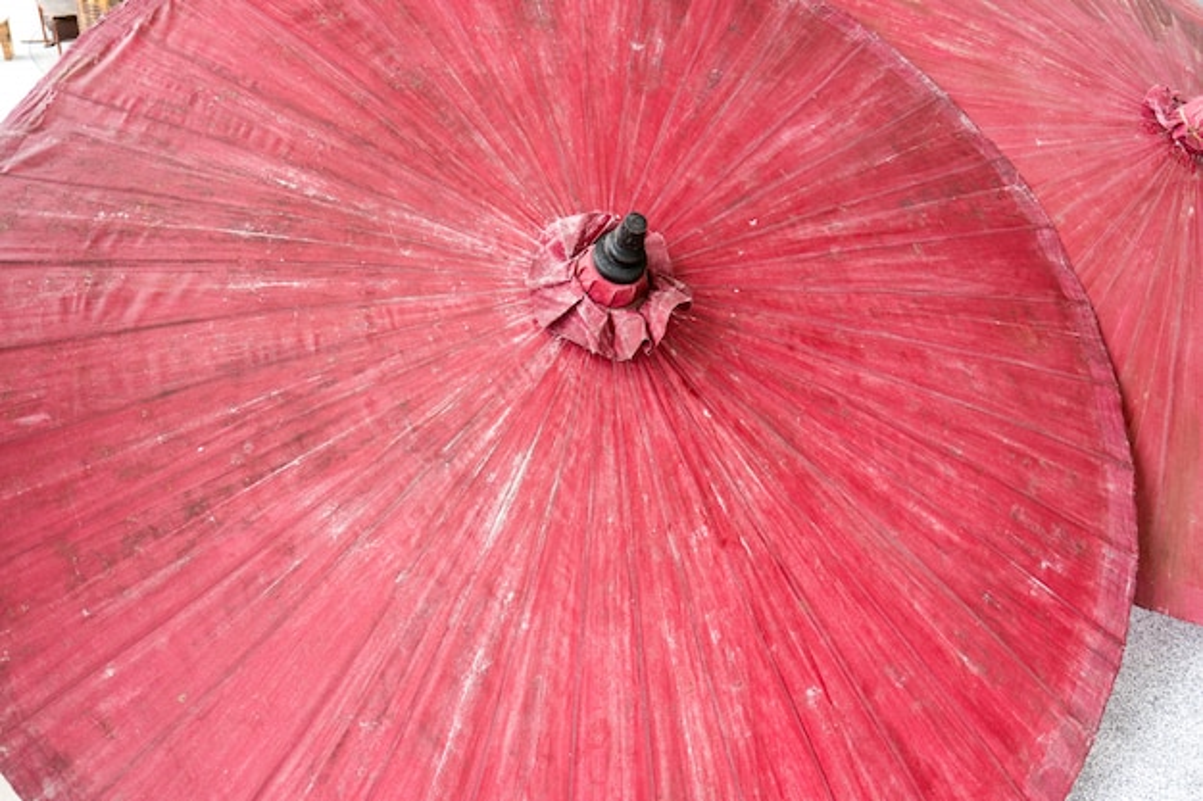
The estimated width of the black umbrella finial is 37 mm.
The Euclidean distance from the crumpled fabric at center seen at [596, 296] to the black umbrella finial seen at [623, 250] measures 51 mm.
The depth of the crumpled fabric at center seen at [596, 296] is 872 mm.
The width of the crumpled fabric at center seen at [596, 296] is 112 mm.
